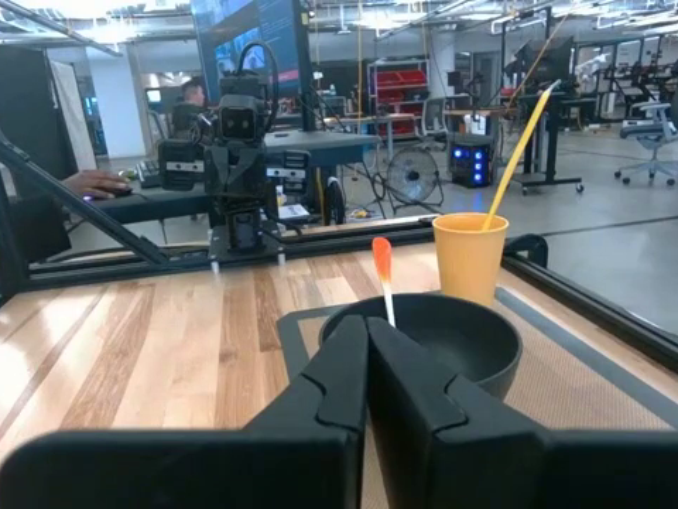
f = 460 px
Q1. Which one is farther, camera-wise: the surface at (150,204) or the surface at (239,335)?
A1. the surface at (150,204)

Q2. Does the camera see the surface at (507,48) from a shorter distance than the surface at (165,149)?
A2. nope

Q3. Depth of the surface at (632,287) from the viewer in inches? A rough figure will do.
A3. ~103 in

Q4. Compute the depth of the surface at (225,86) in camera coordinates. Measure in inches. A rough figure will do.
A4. ~24 in

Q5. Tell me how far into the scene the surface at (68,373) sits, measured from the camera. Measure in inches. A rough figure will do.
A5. ~18 in

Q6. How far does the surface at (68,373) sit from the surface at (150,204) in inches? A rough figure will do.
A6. ~25 in

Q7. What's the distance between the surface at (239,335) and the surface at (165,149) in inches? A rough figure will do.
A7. ~9 in

